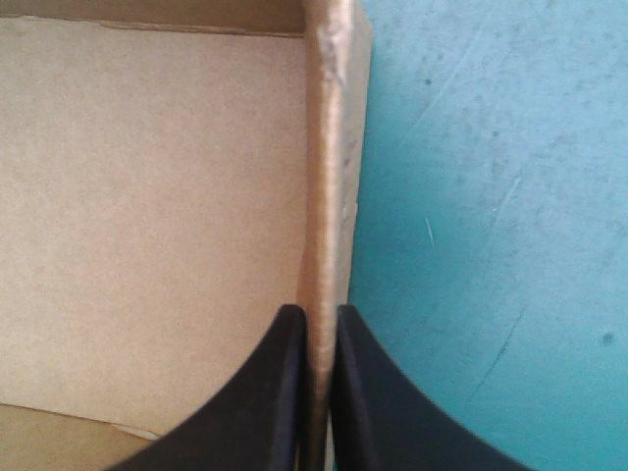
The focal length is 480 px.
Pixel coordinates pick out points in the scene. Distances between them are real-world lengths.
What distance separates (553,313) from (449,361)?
4.3 cm

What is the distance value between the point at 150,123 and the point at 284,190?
0.06 metres

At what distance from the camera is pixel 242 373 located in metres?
0.09

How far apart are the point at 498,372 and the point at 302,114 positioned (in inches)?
5.00

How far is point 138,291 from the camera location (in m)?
0.21

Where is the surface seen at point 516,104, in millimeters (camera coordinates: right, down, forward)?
(73, -39, 176)

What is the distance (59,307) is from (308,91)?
0.15 meters

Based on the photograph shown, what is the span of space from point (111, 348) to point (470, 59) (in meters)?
0.19

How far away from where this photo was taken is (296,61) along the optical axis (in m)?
0.18

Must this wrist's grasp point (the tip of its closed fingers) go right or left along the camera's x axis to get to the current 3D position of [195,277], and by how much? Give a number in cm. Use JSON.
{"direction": "left", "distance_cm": 5.1}

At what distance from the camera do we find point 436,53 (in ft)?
0.58

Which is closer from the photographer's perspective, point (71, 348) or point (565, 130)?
point (565, 130)

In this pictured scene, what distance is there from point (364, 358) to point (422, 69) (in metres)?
0.12

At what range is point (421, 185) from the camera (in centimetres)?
18.6

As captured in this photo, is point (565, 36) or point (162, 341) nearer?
point (565, 36)

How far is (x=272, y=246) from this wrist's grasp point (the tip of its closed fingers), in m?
0.08

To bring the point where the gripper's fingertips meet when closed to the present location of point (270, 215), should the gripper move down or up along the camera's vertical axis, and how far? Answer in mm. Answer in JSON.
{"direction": "up", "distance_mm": 31}

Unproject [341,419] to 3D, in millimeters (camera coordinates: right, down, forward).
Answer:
(6, 40, 94)

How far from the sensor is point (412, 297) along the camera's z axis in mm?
194

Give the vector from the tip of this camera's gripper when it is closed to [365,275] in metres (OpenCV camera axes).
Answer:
(0.020, -0.007, 0.074)

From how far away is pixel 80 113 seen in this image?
201 millimetres

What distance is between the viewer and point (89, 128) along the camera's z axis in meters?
0.20

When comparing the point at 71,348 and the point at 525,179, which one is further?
the point at 71,348

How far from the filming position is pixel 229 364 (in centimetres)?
21.1

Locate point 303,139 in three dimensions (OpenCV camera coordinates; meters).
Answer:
(-0.003, -0.028, 0.186)
